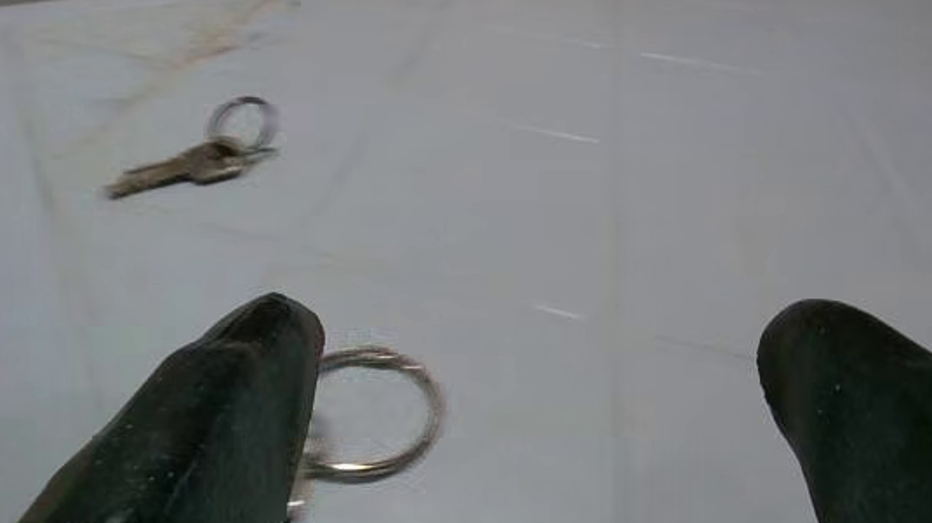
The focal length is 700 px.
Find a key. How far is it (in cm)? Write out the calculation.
Location: (221, 158)
Edge pixels: (106, 191), (248, 151)
Span in pixels = √((248 − 106)² + (191 − 151)²) = 148 px
True span ≈ 5.3 cm
Distance = focal length × true span ÷ span in pixels = 700 × 5.3 ÷ 148 = 25.1 cm
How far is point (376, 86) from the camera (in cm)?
32.6
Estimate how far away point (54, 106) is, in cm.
30.8
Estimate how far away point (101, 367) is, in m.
0.19
